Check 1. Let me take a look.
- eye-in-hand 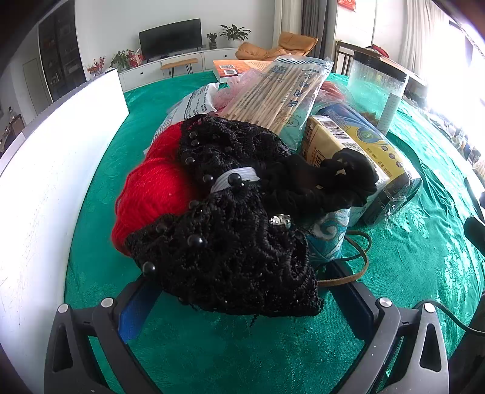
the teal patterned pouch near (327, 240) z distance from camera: 8.6 cm.
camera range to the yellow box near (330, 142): 10.7 cm.
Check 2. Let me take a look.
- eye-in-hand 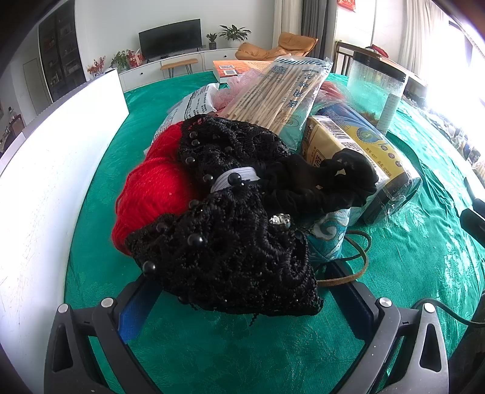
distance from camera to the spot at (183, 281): 6.3 cm.
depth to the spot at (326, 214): 8.3 cm.
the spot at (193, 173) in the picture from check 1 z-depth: 8.7 cm.
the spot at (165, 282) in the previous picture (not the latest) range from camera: 6.5 cm.
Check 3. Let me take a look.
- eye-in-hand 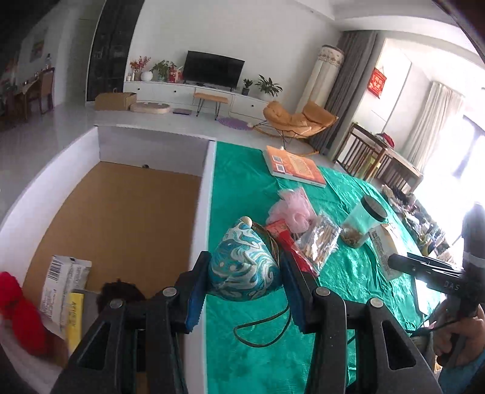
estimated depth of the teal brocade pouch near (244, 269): 9.5 cm.
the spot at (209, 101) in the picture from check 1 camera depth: 15.8 cm.
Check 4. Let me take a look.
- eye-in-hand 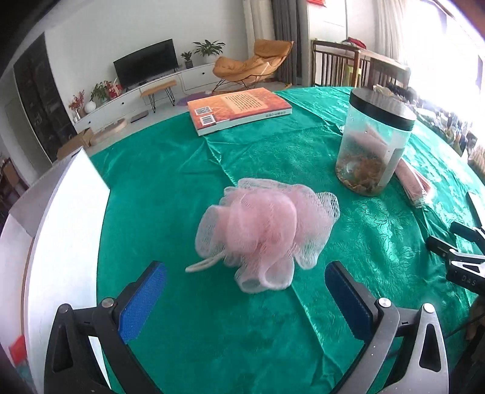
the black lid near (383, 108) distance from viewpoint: 12.7 cm.
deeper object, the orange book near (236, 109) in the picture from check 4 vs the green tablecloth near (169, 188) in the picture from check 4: The orange book.
